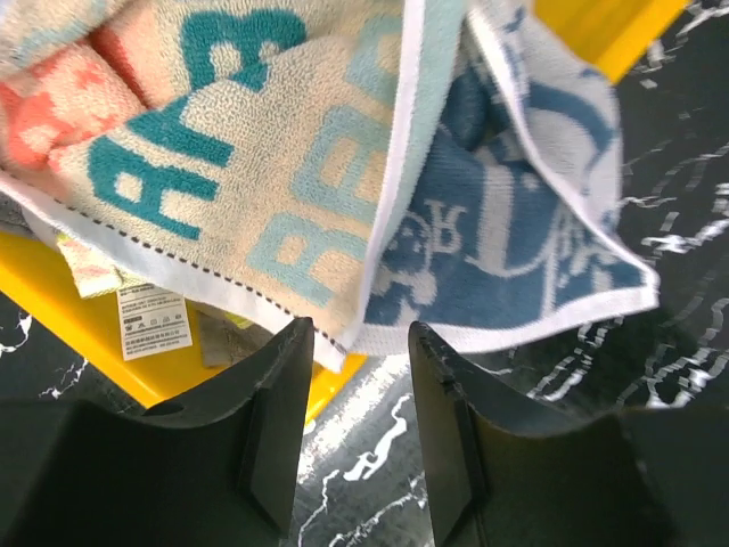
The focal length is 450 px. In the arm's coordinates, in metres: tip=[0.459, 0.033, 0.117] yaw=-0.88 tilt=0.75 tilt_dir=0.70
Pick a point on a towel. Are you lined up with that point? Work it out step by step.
Towel: at (231, 147)
Spot straight below the gripper: (361, 318)
Error right in the image ~ -0.043 m
Error up in the image ~ 0.061 m
Image right, in the arm's axes = (cos(yaw), sin(yaw)) = (cos(-0.88), sin(-0.88)) = (0.637, -0.771)
Image up, in the arm's axes = (-sin(yaw), cos(yaw)) = (0.771, 0.637)
Move = error right * image right + error up * image up = -0.043 * (0.637, -0.771) + 0.061 * (0.771, 0.637) = (0.020, 0.072) m
Goal = tip + move = (0.459, 0.033) + (0.020, 0.072) = (0.479, 0.105) m
Length of the move = sqrt(0.020**2 + 0.072**2) = 0.075 m
Lined up (within 0.02 m)? 0.075 >= 0.02, so no
